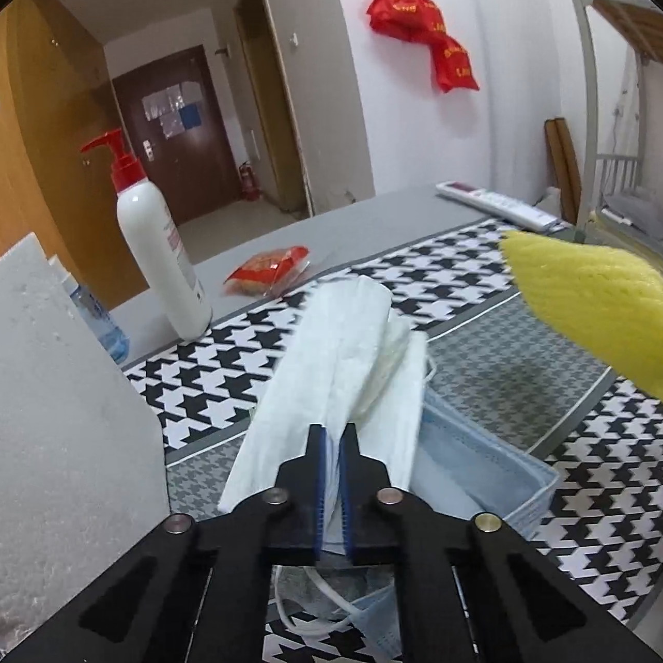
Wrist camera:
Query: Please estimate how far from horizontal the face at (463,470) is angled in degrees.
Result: 32
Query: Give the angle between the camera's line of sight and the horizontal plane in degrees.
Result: 41
